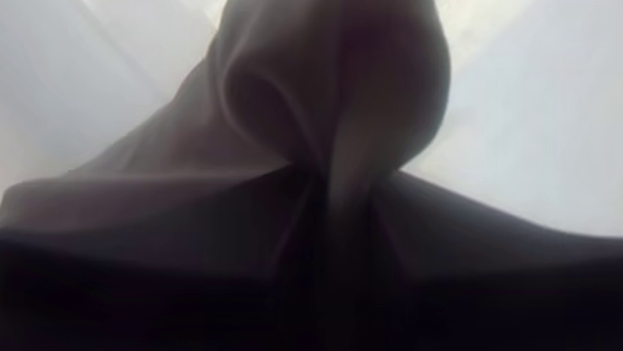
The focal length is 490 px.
What depth does the camera see pixel (x=603, y=88) at? In mm, please. 379 mm
What depth does the camera see pixel (x=41, y=95) at? In mm, please. 337 mm
What depth does the camera see pixel (x=544, y=24) at? In mm, please. 355 mm
